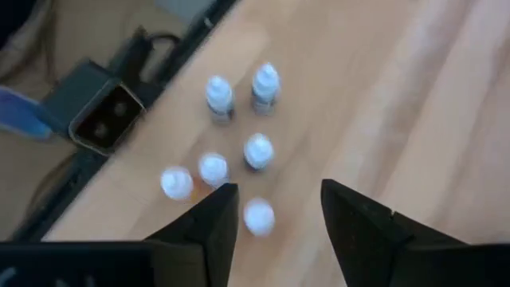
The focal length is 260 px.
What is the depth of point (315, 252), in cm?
17.5
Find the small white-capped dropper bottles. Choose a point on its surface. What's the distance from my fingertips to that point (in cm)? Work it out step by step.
Where the fingertips would meet: pixel (281, 188), depth ≈ 10.9 cm
Small white-capped dropper bottles: pixel (259, 151), depth ≈ 15.3 cm
Ahead = object depth - fingertip depth = 15.3 - 10.9 = 4.4 cm
Right of the fingertips ≈ -0.9 cm
Down from the fingertips ≈ -1.4 cm
Straight-line distance = √(ahead² + right² + down²) = √(4.4² + (-0.9)² + (-1.4)²) = 4.7 cm
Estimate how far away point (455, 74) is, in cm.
21.5
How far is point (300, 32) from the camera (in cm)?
21.9
